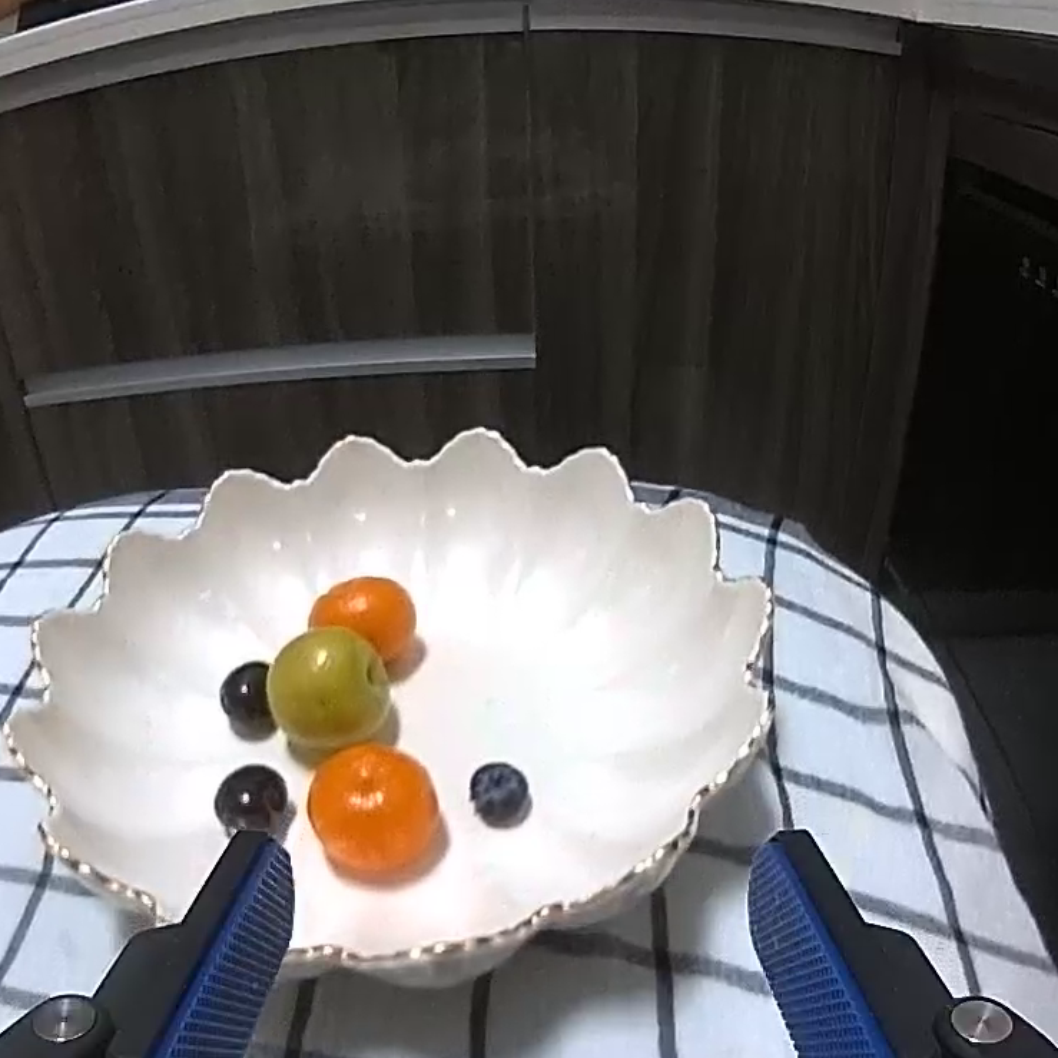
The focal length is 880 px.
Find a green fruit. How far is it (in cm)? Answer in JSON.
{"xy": [329, 682], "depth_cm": 32.1}
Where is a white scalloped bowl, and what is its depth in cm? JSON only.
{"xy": [591, 649], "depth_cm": 37.7}
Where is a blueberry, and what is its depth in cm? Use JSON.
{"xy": [496, 792], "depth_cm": 31.0}
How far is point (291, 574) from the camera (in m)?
0.414
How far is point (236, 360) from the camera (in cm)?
87.3
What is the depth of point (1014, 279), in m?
0.615
